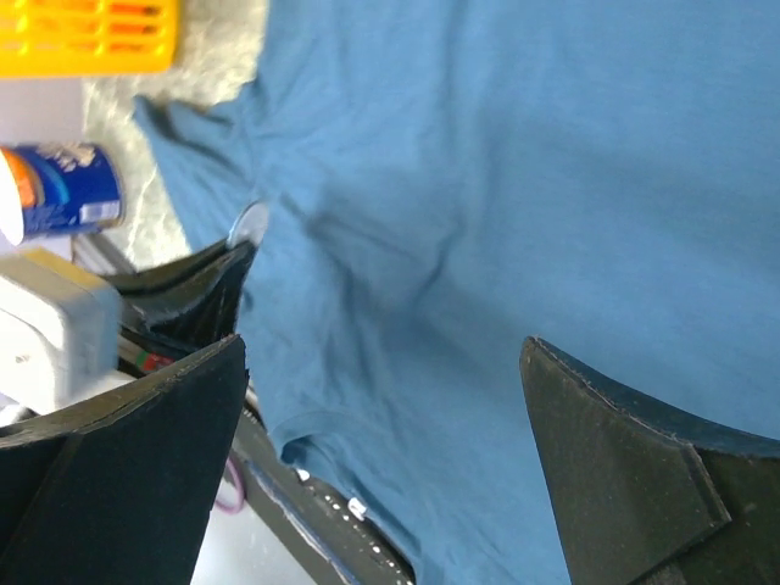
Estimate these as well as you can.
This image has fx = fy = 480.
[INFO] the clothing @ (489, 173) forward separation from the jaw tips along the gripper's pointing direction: 5.3 inches
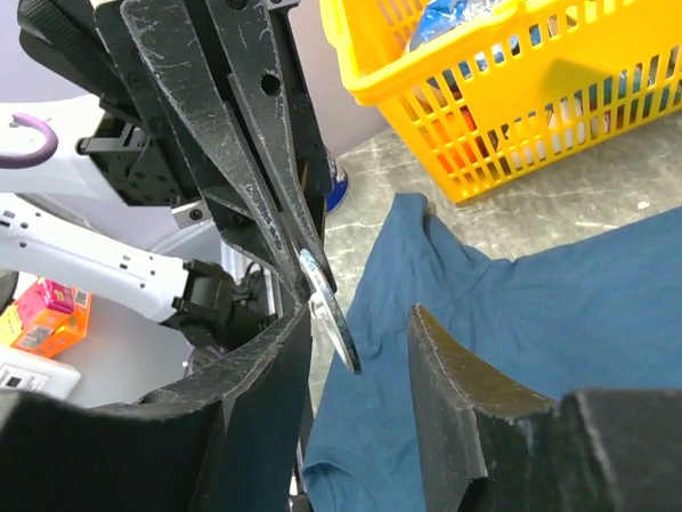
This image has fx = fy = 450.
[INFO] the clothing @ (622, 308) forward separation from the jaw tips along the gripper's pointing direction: 6.4 inches
